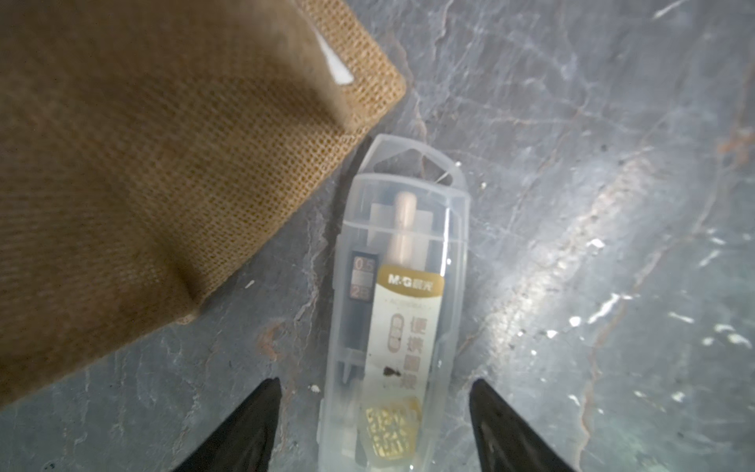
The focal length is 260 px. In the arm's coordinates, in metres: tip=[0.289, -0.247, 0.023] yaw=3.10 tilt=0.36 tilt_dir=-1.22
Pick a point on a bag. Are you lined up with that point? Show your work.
Bag: pixel (163, 163)
Spot straight below the gripper: (375, 388)
Error right in the image ~ -0.057 m
Error up in the image ~ 0.073 m
Image right, in the arm's axes = (cos(yaw), sin(yaw)) = (cos(3.10), sin(3.10)) = (-0.999, 0.042)
Image up, in the arm's axes = (-sin(yaw), cos(yaw)) = (-0.042, -0.999)
Move = error right * image right + error up * image up = -0.057 * (-0.999, 0.042) + 0.073 * (-0.042, -0.999) = (0.054, -0.075) m
Goal = tip + move = (0.289, -0.247) + (0.054, -0.075) = (0.343, -0.322) m
Length of the move = sqrt(0.054**2 + (-0.075)**2) = 0.092 m
Lined up (within 0.02 m)? 0.092 >= 0.02, so no
